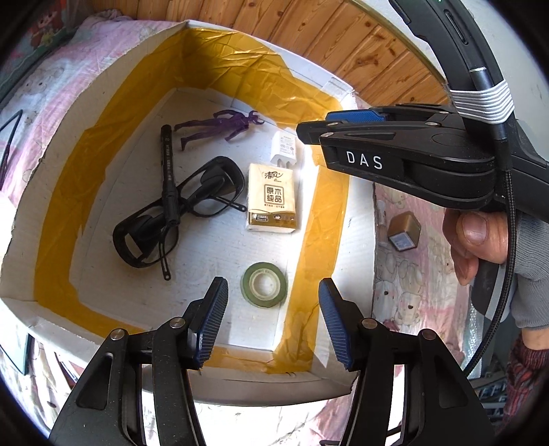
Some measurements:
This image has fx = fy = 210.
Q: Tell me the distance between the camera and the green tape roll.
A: Approximately 21.9 cm.
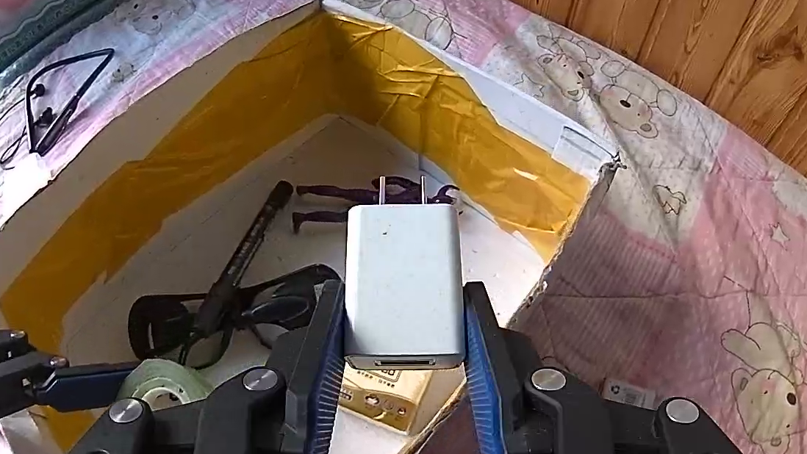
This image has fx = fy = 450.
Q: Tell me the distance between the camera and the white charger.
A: Approximately 11.1 cm.
